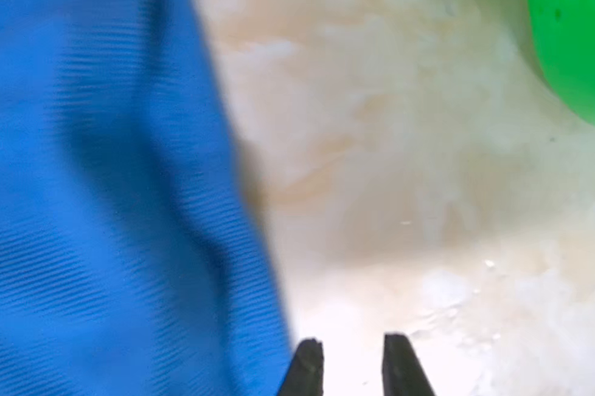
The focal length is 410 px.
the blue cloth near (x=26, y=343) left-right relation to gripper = Left.
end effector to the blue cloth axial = 0.9 in.
